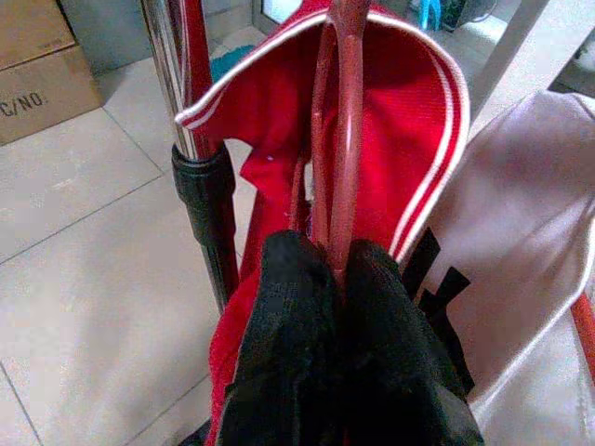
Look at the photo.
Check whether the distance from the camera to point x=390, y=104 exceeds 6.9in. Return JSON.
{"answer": false}
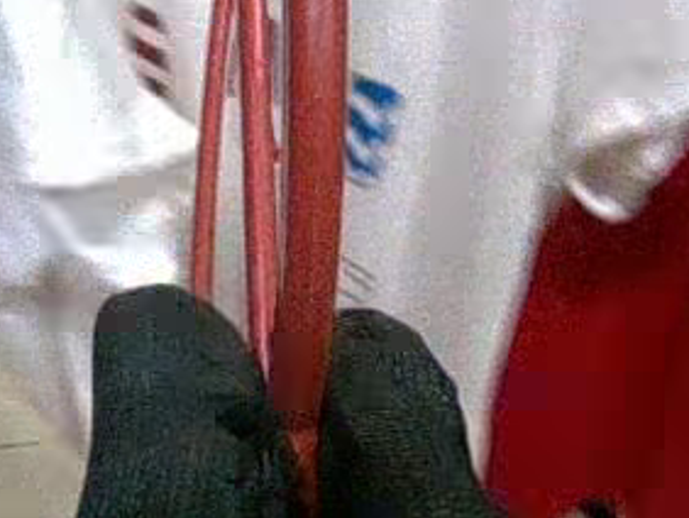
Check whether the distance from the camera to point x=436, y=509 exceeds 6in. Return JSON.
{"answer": false}
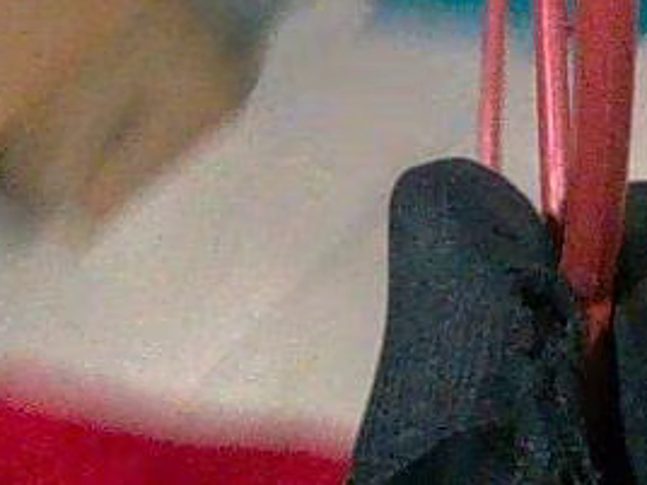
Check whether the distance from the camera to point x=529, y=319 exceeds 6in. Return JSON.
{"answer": false}
